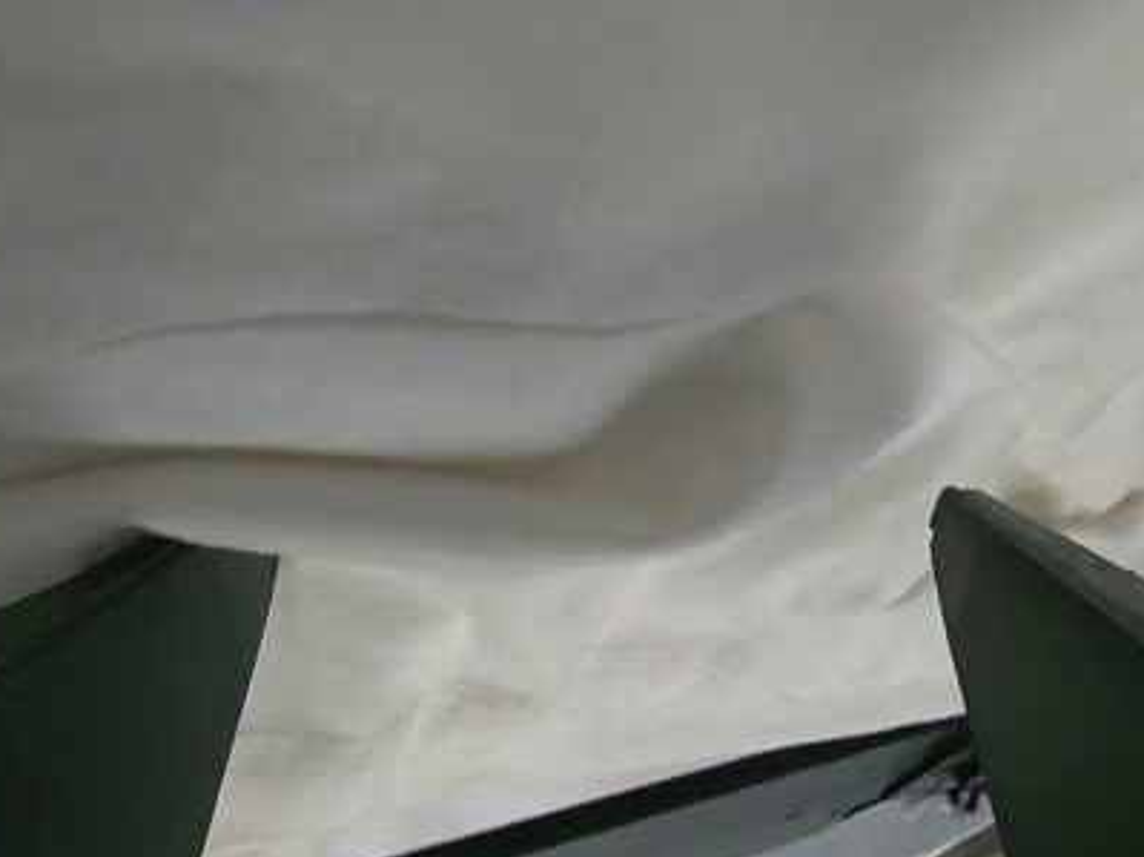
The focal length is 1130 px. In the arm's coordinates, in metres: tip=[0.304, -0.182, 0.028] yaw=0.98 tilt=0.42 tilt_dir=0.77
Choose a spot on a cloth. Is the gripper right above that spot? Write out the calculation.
Cloth: at (546, 107)
Where the gripper would land: (590, 495)
Error right in the picture ≈ 0.001 m
Error up in the picture ≈ 0.059 m
Picture right, in the arm's axes = (cos(yaw), sin(yaw)) = (cos(0.98), sin(0.98)) = (0.557, 0.830)
Picture up, in the arm's axes = (-sin(yaw), cos(yaw)) = (-0.830, 0.557)
Move = error right × picture right + error up × picture up = 0.001 × (0.557, 0.830) + 0.059 × (-0.830, 0.557) = (-0.048, 0.034) m
Goal = tip + move = (0.304, -0.182) + (-0.048, 0.034) = (0.256, -0.148) m
Distance to move = √((-0.048)² + 0.034²) = 0.059 m
Lined up (within 0.02 m)? 0.059 ≥ 0.02, so no
